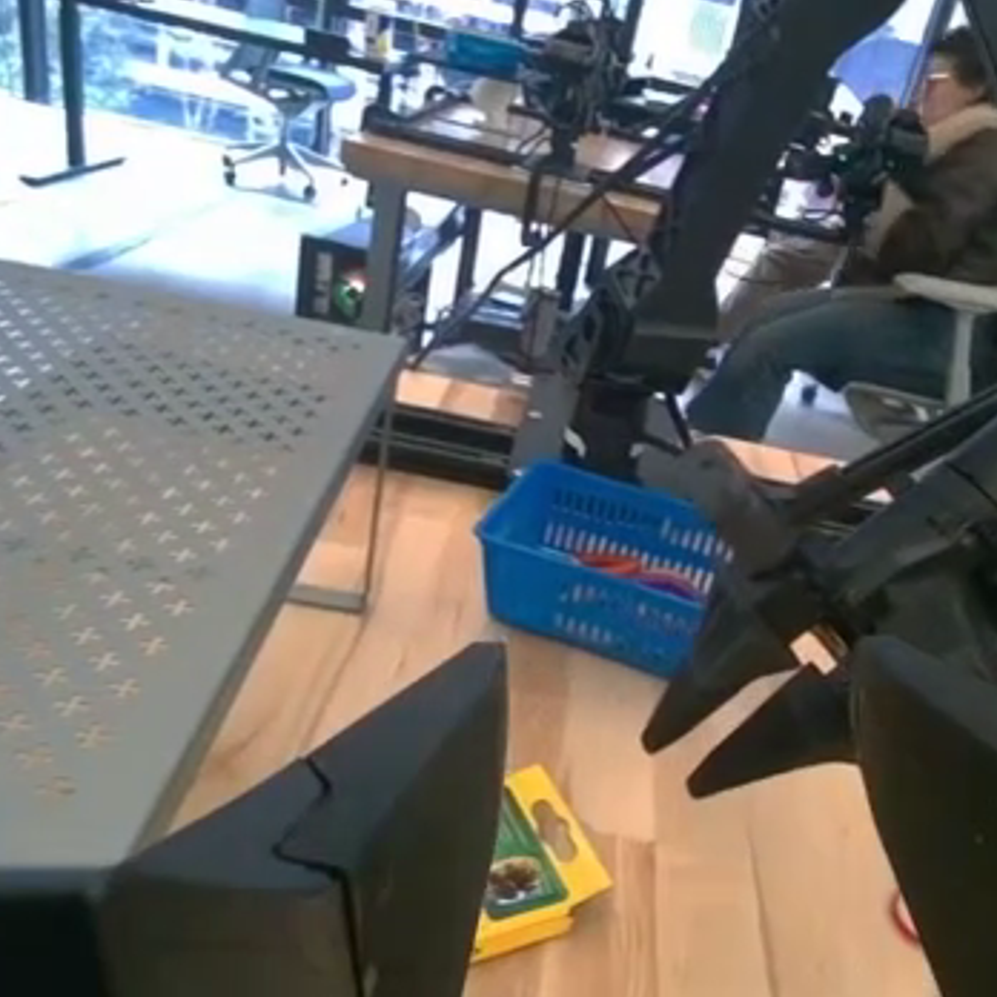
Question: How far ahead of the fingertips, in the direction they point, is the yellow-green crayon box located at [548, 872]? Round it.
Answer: Around 0.20 m.

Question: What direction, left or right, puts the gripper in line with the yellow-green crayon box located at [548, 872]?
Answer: Left.

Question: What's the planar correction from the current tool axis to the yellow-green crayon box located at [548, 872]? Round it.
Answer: 0.03 m left / 0.20 m down.

